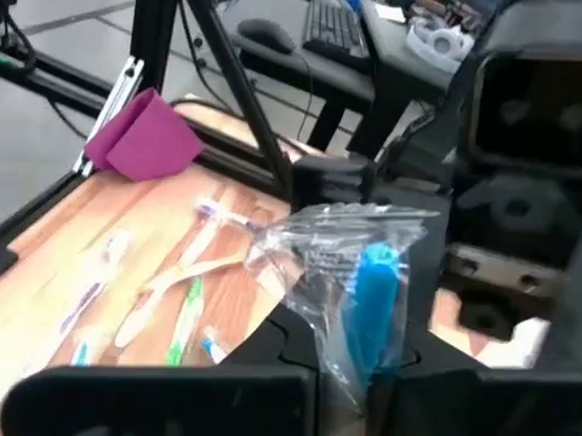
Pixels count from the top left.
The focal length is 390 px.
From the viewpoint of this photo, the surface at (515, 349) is 398mm away.
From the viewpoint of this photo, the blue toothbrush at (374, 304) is 67mm away.
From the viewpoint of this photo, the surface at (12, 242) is 356mm away.
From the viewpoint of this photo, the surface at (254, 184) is 548mm away.
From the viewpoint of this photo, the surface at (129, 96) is 464mm away.
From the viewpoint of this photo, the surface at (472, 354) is 465mm away.
